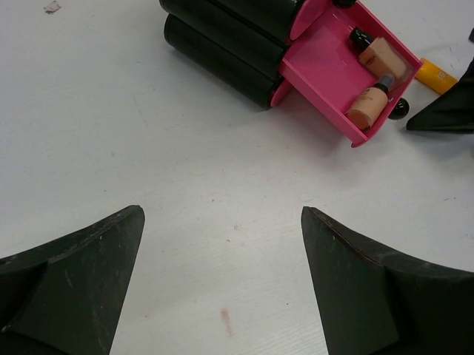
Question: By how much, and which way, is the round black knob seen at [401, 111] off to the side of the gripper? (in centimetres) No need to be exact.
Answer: Right 23 centimetres.

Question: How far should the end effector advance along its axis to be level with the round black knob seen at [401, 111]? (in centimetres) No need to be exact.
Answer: Approx. 23 centimetres.

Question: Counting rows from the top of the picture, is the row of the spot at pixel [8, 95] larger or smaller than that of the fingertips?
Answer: Smaller.

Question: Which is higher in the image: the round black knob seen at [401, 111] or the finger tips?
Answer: The round black knob seen at [401, 111].

